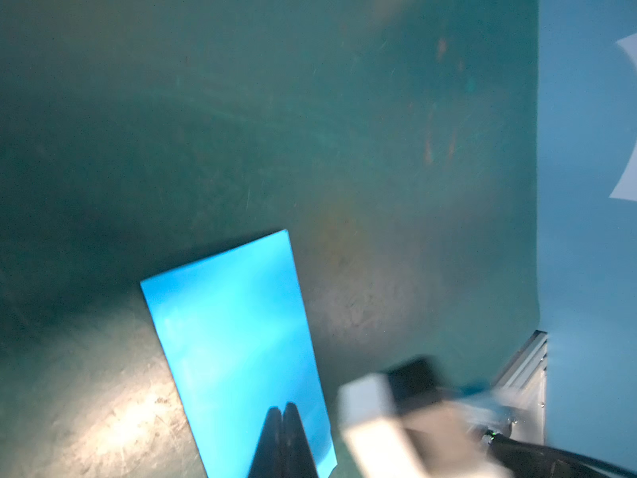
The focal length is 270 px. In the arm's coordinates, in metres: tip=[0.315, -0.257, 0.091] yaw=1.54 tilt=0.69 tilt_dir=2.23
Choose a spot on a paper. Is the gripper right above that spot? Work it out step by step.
Paper: at (235, 331)
Going straight down, the gripper lands at: (207, 334)
Gap right in the picture: about 0.018 m
Gap up in the picture: about -0.001 m
Picture right, in the arm's axes = (cos(yaw), sin(yaw)) = (cos(1.54), sin(1.54)) = (0.031, 1.000)
Picture up, in the arm's axes = (-sin(yaw), cos(yaw)) = (-1.000, 0.031)
Move = gap right * picture right + gap up * picture up = 0.018 * (0.031, 1.000) + (-0.001) * (-1.000, 0.031) = (0.002, 0.018) m
New position = tip + move = (0.315, -0.257) + (0.002, 0.018) = (0.317, -0.239) m
Length of the move = sqrt(0.002^2 + 0.018^2) = 0.018 m
Lined up (within 0.02 m)? 0.018 < 0.02, so yes
